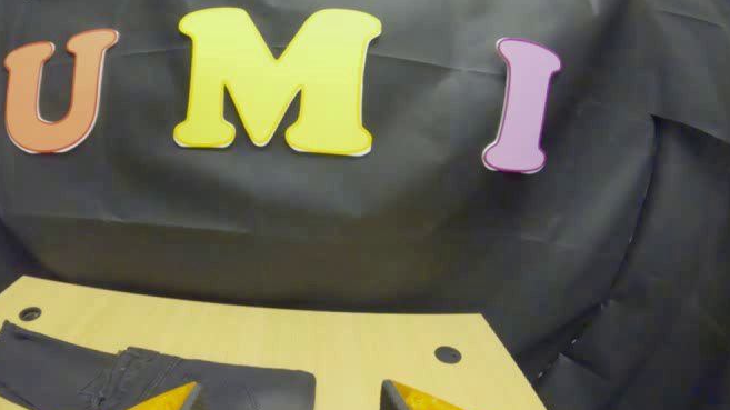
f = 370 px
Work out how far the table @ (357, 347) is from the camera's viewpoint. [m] Roughly 0.652 metres.
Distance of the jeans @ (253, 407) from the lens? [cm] Roughly 39.8 centimetres from the viewpoint.
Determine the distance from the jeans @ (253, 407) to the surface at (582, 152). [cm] 90.9 centimetres or so.
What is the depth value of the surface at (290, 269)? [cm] Somewhere near 72.7 centimetres.
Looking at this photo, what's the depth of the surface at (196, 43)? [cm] About 55.5 centimetres from the camera.
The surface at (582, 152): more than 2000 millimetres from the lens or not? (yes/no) no
